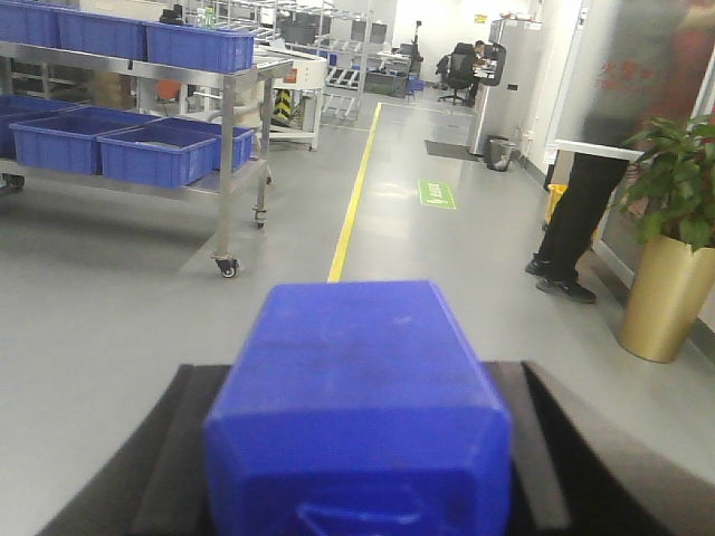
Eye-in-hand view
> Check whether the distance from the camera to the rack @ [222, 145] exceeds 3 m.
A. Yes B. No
B
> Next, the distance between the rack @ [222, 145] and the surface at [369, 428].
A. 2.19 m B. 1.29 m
A
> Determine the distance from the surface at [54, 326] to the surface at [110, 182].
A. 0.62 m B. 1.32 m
A
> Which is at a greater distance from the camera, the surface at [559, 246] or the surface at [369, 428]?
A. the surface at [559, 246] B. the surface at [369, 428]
A
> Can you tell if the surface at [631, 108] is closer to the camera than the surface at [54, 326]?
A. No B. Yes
A
